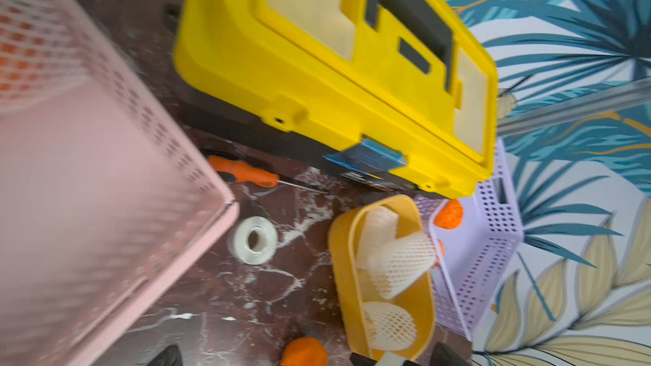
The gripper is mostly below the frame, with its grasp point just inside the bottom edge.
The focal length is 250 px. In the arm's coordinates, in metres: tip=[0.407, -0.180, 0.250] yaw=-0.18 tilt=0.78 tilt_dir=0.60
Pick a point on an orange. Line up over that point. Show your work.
Orange: pixel (303, 365)
Where the gripper would land: (187, 269)
Error right in the image ≈ 0.131 m
Error up in the image ≈ -0.122 m
Image right, in the arm's axes = (cos(yaw), sin(yaw)) = (cos(-0.18), sin(-0.18)) = (0.984, -0.179)
Image up, in the arm's axes = (-sin(yaw), cos(yaw)) = (0.179, 0.984)
Move = error right × image right + error up × image up = 0.131 × (0.984, -0.179) + (-0.122) × (0.179, 0.984) = (0.107, -0.143) m
Target = tip + move = (0.407, -0.180) + (0.107, -0.143) = (0.514, -0.323) m
Length of the move = √(0.107² + (-0.143)²) = 0.179 m
Lined up before moving (within 0.02 m)? 0.179 ≥ 0.02, so no
